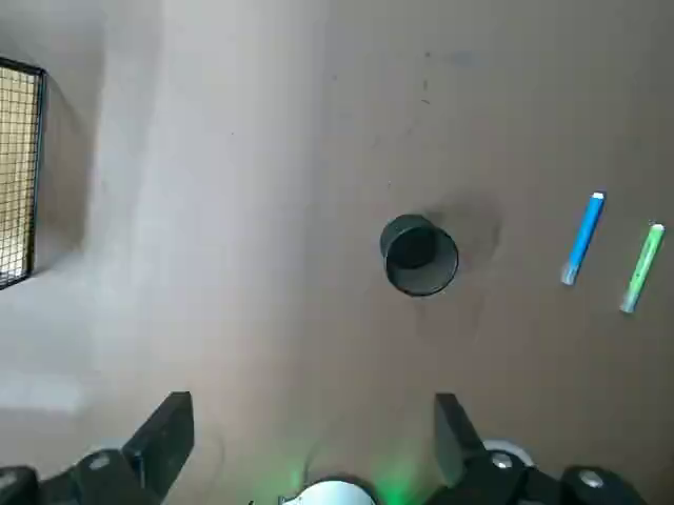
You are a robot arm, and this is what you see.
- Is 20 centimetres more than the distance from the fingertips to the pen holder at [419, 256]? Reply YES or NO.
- NO
